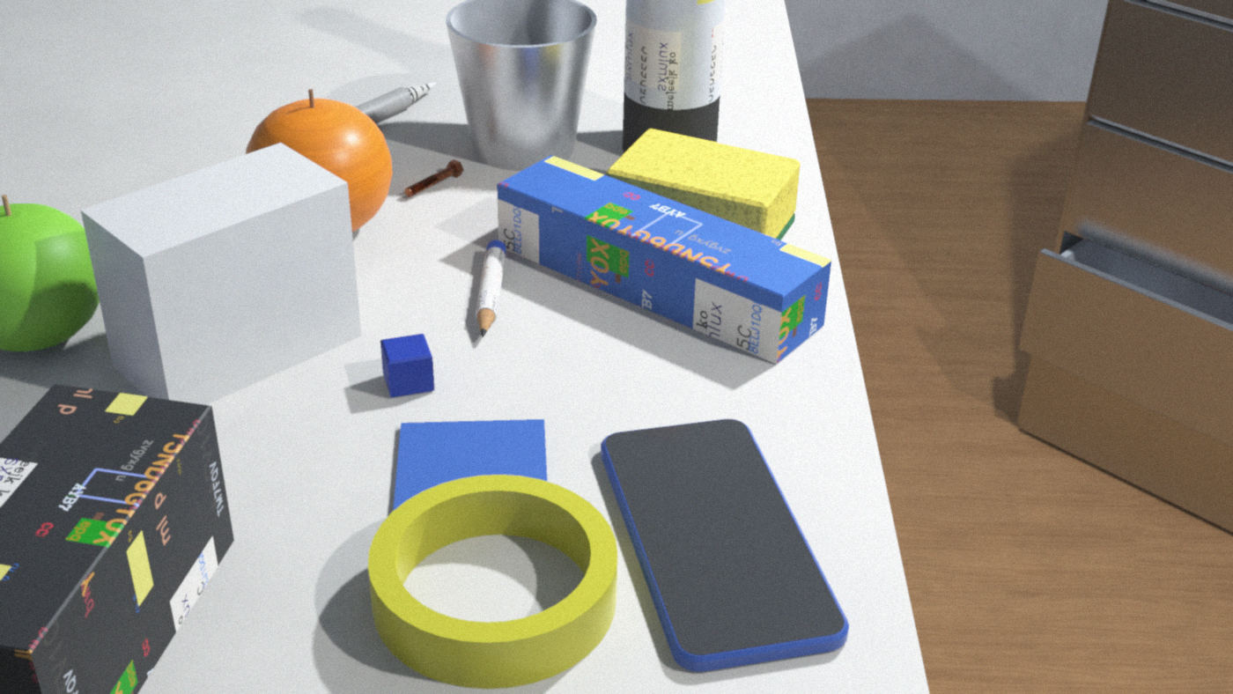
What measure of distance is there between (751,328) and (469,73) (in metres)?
0.256

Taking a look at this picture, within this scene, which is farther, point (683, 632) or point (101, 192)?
point (101, 192)

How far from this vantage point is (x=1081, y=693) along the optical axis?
1.582m

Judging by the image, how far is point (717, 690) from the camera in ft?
1.776

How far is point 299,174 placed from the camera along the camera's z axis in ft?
2.274

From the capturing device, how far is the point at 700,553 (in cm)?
59.2

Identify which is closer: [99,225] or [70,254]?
[99,225]

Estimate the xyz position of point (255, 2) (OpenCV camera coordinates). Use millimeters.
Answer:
(-277, -265, 1119)

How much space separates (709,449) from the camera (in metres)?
0.650

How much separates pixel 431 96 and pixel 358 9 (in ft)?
0.572

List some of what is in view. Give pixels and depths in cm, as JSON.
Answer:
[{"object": "pen", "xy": [490, 285], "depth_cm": 75.8}, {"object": "block", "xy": [225, 274], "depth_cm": 66.0}]

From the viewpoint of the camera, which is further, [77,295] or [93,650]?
[77,295]

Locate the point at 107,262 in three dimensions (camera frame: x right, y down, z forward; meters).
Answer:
(-0.231, -0.038, 0.660)

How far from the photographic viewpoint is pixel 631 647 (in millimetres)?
559

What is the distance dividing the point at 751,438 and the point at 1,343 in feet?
1.175

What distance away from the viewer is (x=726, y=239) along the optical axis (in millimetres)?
743

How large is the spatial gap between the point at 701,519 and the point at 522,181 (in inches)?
10.17

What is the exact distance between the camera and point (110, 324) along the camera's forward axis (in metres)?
0.688
